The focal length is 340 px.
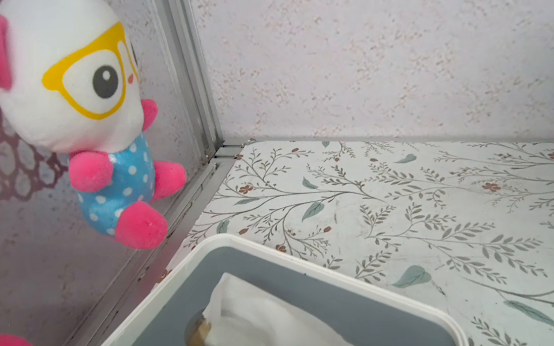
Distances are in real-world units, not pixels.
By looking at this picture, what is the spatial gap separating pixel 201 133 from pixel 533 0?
1.366ft

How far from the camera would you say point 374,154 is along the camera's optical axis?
0.406 m

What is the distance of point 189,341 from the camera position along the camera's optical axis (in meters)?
0.186

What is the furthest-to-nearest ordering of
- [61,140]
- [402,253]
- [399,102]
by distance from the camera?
[399,102], [402,253], [61,140]

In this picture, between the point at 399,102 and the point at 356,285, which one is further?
the point at 399,102

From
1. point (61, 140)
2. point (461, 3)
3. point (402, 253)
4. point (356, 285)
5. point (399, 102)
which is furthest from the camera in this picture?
point (399, 102)

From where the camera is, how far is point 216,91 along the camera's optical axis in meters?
0.503

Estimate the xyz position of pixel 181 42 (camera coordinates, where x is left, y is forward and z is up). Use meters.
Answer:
(0.122, 0.459, 0.157)

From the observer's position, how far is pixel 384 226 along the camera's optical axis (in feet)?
1.015

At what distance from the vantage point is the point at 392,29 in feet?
1.287

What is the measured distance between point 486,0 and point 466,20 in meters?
0.023

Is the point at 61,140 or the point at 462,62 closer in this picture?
the point at 61,140

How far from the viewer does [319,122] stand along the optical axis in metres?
0.481

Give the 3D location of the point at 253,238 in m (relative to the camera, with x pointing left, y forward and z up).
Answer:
(0.023, 0.326, -0.061)

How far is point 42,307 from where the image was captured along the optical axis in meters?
0.290

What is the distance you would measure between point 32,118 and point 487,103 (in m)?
0.447

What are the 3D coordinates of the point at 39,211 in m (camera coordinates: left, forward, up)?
(0.199, 0.293, -0.032)

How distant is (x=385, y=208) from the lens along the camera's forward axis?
0.329m

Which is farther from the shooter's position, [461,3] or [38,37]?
[461,3]

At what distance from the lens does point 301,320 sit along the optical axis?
0.562 feet

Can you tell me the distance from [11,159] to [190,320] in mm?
195

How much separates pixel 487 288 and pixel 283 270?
156 millimetres

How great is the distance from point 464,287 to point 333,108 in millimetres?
282
